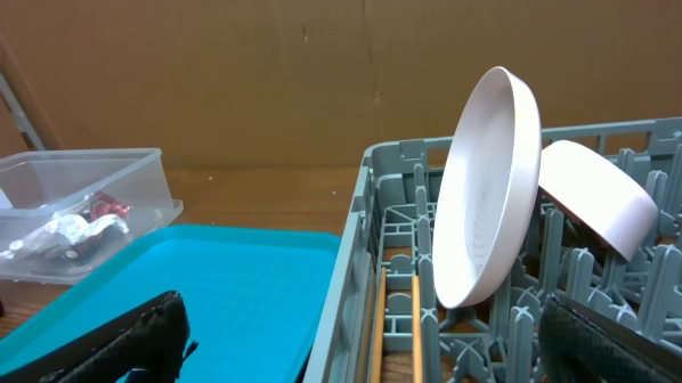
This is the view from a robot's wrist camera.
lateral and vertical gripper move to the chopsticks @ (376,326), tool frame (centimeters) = right by 1.1 / down by 16.4
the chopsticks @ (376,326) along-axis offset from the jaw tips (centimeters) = 14.9
